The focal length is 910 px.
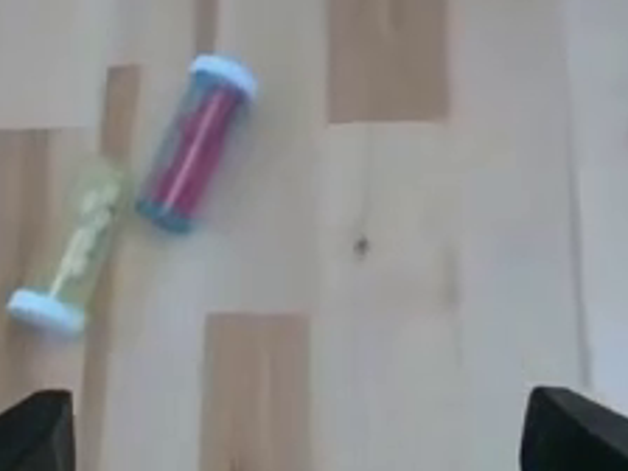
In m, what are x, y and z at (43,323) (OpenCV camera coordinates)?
(-0.098, 0.032, 0.319)

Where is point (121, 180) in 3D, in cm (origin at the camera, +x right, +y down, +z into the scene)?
(-7.2, -2.0, 33.5)

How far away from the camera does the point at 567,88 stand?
35.3 cm

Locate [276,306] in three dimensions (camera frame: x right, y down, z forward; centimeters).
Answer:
(-1.4, 2.6, 32.7)

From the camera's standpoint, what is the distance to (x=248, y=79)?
0.333 meters

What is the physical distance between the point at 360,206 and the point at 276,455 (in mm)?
95

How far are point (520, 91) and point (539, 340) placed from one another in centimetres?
9.5

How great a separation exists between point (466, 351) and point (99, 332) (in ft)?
0.427

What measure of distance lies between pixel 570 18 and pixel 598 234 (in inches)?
3.42

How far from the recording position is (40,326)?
0.319 meters

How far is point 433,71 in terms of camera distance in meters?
0.356

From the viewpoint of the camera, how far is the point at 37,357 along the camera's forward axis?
32.2 cm

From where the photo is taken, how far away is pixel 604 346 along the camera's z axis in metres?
0.321

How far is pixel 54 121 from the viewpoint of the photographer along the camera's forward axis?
0.352 meters

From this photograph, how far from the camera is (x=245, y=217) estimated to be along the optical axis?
1.109ft

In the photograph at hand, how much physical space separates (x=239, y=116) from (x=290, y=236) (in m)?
0.051

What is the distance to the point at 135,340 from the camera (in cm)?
32.3
